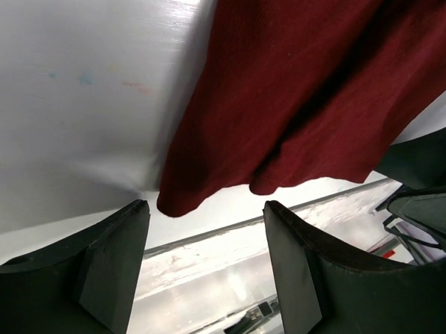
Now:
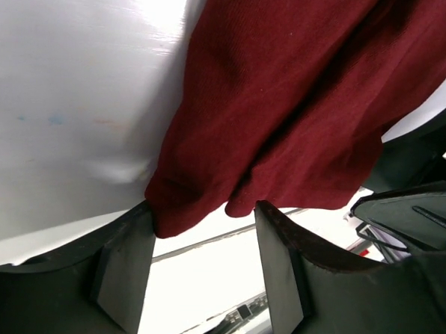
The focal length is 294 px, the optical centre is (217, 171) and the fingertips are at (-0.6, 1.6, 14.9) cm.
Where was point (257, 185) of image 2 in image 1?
[285, 162]
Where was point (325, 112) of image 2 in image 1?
[364, 84]
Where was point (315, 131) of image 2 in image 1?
[351, 107]
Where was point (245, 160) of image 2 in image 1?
[273, 136]
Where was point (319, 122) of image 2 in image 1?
[357, 97]
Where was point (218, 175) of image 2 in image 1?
[243, 151]
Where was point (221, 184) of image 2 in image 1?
[246, 160]
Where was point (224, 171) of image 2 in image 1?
[250, 146]
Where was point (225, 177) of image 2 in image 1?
[250, 153]
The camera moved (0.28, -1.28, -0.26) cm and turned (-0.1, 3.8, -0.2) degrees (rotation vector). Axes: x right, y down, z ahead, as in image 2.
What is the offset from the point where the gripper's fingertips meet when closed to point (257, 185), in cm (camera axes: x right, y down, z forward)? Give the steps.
Same point in image 1: (285, 162)
Lens distortion: small
With the camera's turn undone = (285, 162) rotated by (0.1, -3.8, 0.2) degrees = (265, 162)
Disparity in y = 162 - 185 = -23 px
Pixels from centre = 162 - 171 = -9 px
Depth = (focal length × move down - pixels from centre × move ahead) / disparity = (294 × (-1.28) - (-9) × (-0.26)) / (-23) = (-376.32 - 2.34) / (-23) = -378.66 / (-23) = 16.5 cm
Right of the camera = (x - centre x) × depth / focal length = (257 - 217) × 16.5 / 294 = 2.2 cm
Down from the camera = (y - centre y) × depth / focal length = (185 - 171) × 16.5 / 294 = 0.8 cm
From the fingertips = (right, down, depth) - fingertips = (2.2, 0.8, 16.5) - (-0.6, 1.6, 14.9) = (2.8, -0.8, 1.6) cm
Is that point where the fingertips would close? no
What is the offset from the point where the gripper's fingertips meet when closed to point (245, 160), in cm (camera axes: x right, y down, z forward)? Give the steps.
Same point in image 1: (273, 136)
Lens distortion: small
With the camera's turn undone = (273, 136) rotated by (0.1, -3.8, 0.2) degrees = (253, 136)
Disparity in y = 136 - 160 = -24 px
Pixels from centre = 136 - 171 = -35 px
Depth = (focal length × move down - pixels from centre × move ahead) / disparity = (294 × (-1.28) - (-35) × (-0.26)) / (-24) = (-376.32 - 9.1) / (-24) = -385.42 / (-24) = 16.1 cm
Right of the camera = (x - centre x) × depth / focal length = (245 - 217) × 16.1 / 294 = 1.5 cm
Down from the camera = (y - centre y) × depth / focal length = (160 - 171) × 16.1 / 294 = -0.6 cm
From the fingertips = (right, down, depth) - fingertips = (1.5, -0.6, 16.1) - (-0.6, 1.6, 14.9) = (2.1, -2.2, 1.2) cm
Is that point where the fingertips would close? no
